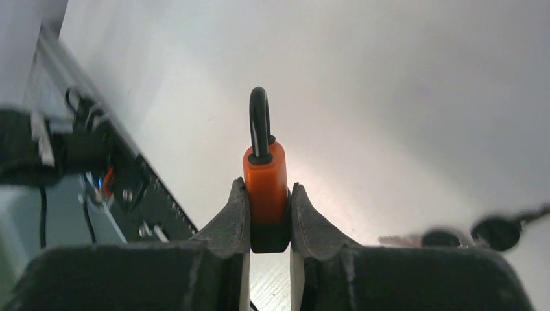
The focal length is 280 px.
camera to the point at x=118, y=95 distance pls
I need it in cm.
Answer: 40.1 centimetres, roughly.
camera to the point at x=253, y=61 distance pls
I need it in cm.
Answer: 27.5 centimetres, roughly.
camera to the point at x=294, y=169 distance pls
I need it in cm.
Answer: 25.7 centimetres, roughly.
camera to the point at x=111, y=270 distance pls
I need it in cm.
Answer: 3.2 centimetres, roughly.
camera to the point at x=14, y=223 distance pls
I need it in cm.
Answer: 65.3 centimetres, roughly.
